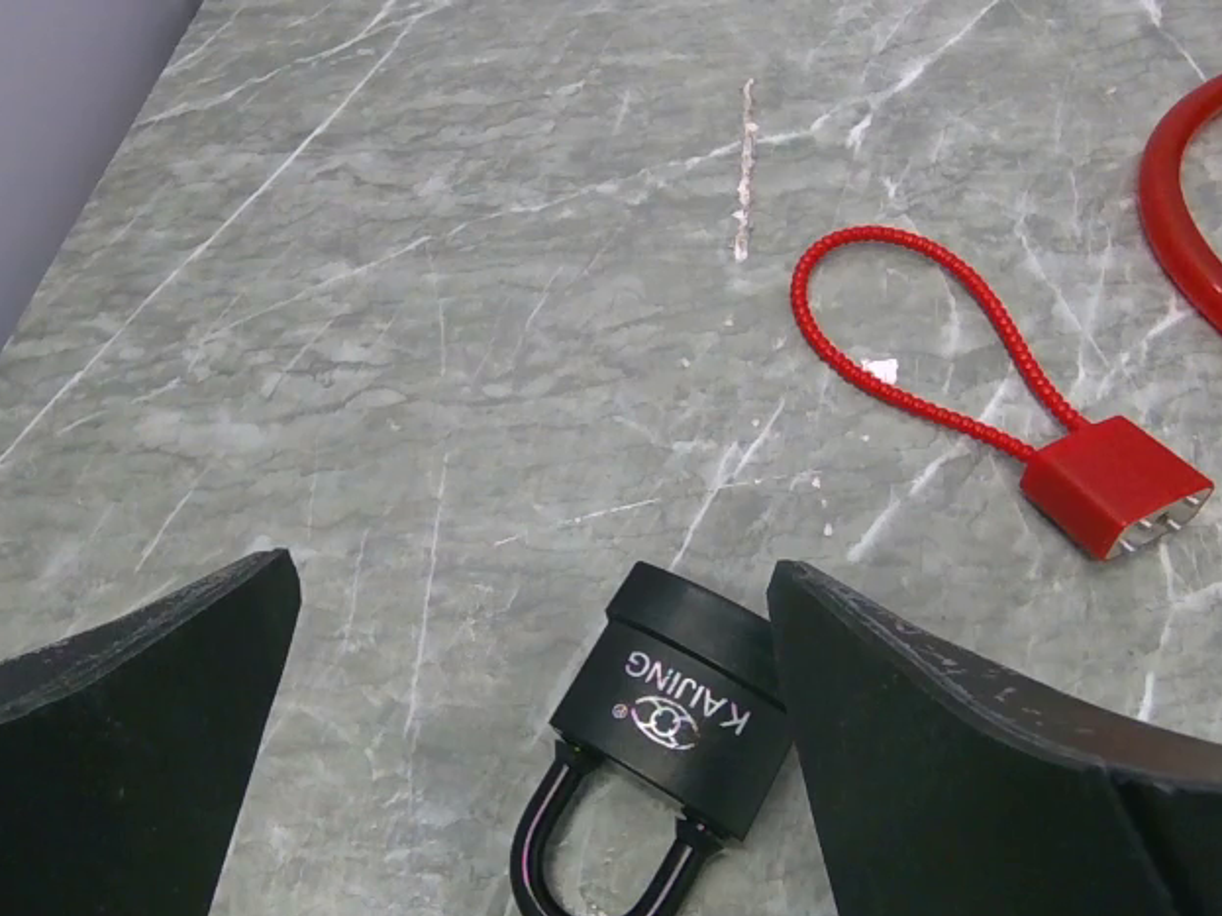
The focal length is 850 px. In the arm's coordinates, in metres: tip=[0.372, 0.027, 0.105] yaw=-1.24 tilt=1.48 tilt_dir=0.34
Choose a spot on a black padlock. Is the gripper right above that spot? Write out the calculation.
Black padlock: pixel (671, 707)
Where the gripper would land: (568, 703)
Offset right in the image ≈ 0.024 m
Offset up in the image ≈ -0.003 m
Image right, in the arm's axes = (cos(yaw), sin(yaw)) = (cos(-1.24), sin(-1.24)) = (0.325, -0.946)
Image up, in the arm's axes = (-sin(yaw), cos(yaw)) = (0.946, 0.325)
Move = offset right · image right + offset up · image up = 0.024 · (0.325, -0.946) + (-0.003) · (0.946, 0.325) = (0.005, -0.024) m
Goal = tip + move = (0.372, 0.027) + (0.005, -0.024) = (0.377, 0.003) m
Length of the move = √(0.005² + (-0.024)²) = 0.025 m
Lined up (within 0.02 m)? 0.025 ≥ 0.02, so no
